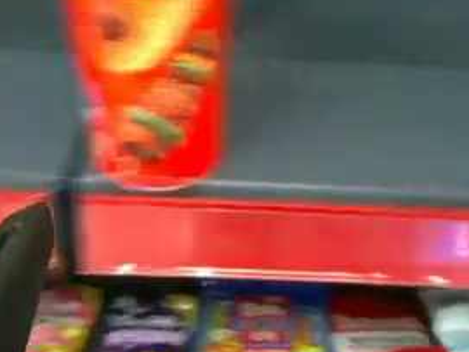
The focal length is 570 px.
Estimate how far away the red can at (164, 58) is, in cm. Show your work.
Physical size: about 6.7 cm
Opposite edges: (75, 58), (226, 58)
Size in pixels = 226 - 75 = 151 px
Depth = focal length * physical size / size in pixels = 570 * 6.7 / 151 = 25.3 cm
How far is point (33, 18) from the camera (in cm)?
42.1
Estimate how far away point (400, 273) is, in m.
0.291
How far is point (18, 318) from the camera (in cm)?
11.0
